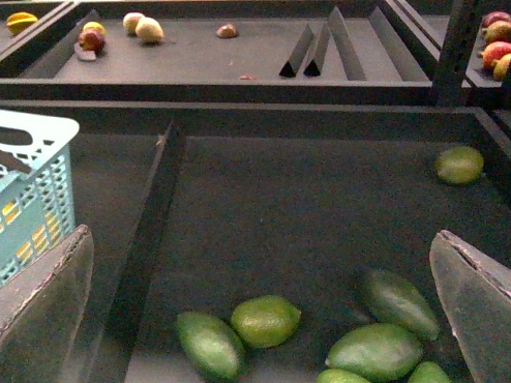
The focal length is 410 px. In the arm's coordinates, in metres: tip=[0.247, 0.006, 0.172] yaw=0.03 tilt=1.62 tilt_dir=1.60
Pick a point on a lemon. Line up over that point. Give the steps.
Lemon: at (265, 321)
Going straight down, the gripper lands: below the picture
Error right in the picture ≈ 0.027 m
Error up in the picture ≈ 0.259 m
Picture right, in the arm's axes = (cos(yaw), sin(yaw)) = (cos(0.03), sin(0.03)) = (1.000, 0.030)
Picture up, in the arm's axes = (-sin(yaw), cos(yaw)) = (-0.030, 1.000)
Move = error right × picture right + error up × picture up = 0.027 × (1.000, 0.030) + 0.259 × (-0.030, 1.000) = (0.019, 0.260) m
Target = tip + move = (0.247, 0.006) + (0.019, 0.260) = (0.266, 0.266) m
Distance to move = √(0.019² + 0.260²) = 0.261 m
Lined up before moving (within 0.02 m)? 0.261 ≥ 0.02, so no
